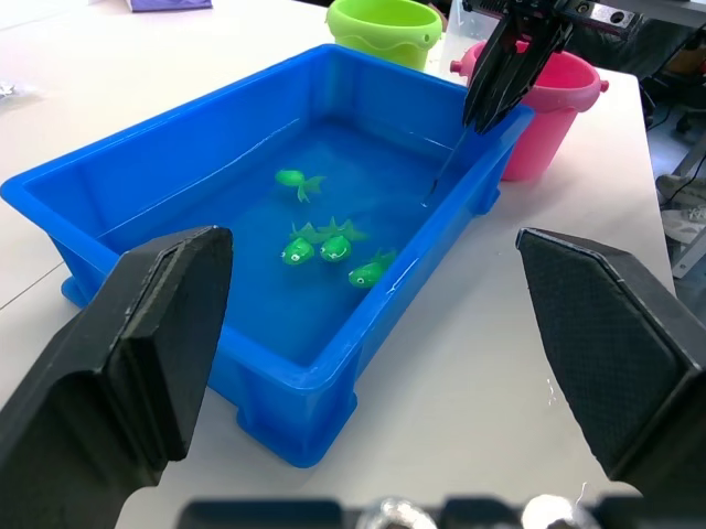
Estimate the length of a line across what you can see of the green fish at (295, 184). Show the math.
Physical size: about 3.3 cm
Opposite edges: (276, 180), (318, 190)
Apparent size = sqrt((318 - 276)^2 + (190 - 180)^2) = 43 px
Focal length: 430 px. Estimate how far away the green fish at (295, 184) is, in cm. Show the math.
Distance = focal length * physical size / apparent size = 430 * 3.3 / 43 = 33.0 cm
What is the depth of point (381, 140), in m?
0.380
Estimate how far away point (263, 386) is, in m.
0.162
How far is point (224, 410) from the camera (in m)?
0.205
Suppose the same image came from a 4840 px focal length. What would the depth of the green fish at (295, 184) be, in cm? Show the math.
Distance = focal length * physical size / apparent size = 4840 * 3.3 / 43 = 371.4 cm
